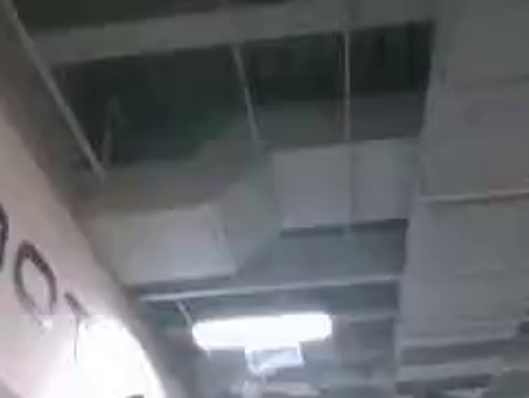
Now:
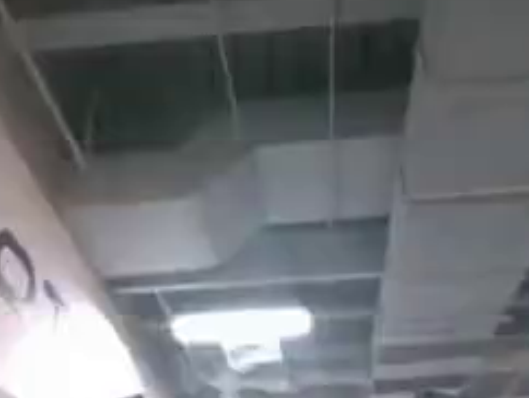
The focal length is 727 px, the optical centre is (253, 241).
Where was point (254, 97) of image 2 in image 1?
[271, 103]
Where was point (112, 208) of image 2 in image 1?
[131, 218]
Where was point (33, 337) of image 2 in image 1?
[56, 347]
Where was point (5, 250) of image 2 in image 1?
[27, 262]
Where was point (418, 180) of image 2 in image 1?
[437, 182]
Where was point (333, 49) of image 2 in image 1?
[348, 53]
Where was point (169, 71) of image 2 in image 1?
[185, 79]
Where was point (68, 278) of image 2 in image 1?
[90, 288]
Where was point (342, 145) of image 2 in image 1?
[359, 149]
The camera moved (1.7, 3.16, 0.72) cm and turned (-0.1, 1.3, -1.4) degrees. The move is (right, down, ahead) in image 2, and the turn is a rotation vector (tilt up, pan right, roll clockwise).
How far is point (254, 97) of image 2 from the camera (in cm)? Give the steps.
Same point in image 1: (271, 103)
Lens distortion: small
Without the rotation = (271, 103) rotated by (0.1, -1.3, 1.4) degrees = (258, 102)
Disparity in y = 102 - 97 = 5 px, too small to triangulate
Depth by eye ≈ 535.8 cm
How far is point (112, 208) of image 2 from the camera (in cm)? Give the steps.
Same point in image 1: (131, 218)
Lens distortion: small
Without the rotation = (131, 218) rotated by (0.1, -1.3, 1.4) degrees = (115, 213)
Disparity in y = 213 - 208 = 5 px, too small to triangulate
Depth by eye ≈ 536.3 cm
